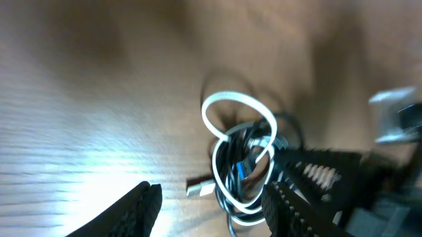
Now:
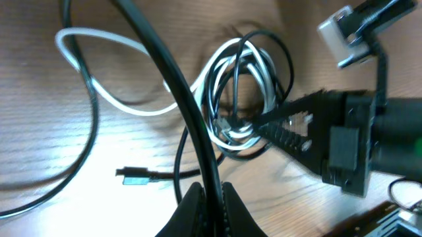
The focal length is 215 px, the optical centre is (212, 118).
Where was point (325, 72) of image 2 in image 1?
[349, 130]
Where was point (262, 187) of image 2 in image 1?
hidden
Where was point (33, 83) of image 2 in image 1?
[134, 119]
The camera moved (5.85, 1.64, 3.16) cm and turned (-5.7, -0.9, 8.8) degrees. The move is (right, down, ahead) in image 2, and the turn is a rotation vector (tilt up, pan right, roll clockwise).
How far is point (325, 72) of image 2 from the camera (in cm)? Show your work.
Same point in image 1: (349, 130)
Lens distortion: small
With the camera's turn undone = (349, 130) rotated by (5.7, 0.9, -8.8) degrees = (353, 87)
Disparity in x = 353 - 325 = 28 px
Pixels from centre = 353 - 212 = 141 px
Depth = (focal length * move right - pixels from centre * move ahead) / disparity = (215 * 5.85 - 141 * 3.16) / 28 = (1257.75 - 445.56) / 28 = 812.19 / 28 = 29.0 cm
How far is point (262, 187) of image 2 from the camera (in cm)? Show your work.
Same point in image 1: hidden, so can't triangulate
Depth ~ 26.7 cm
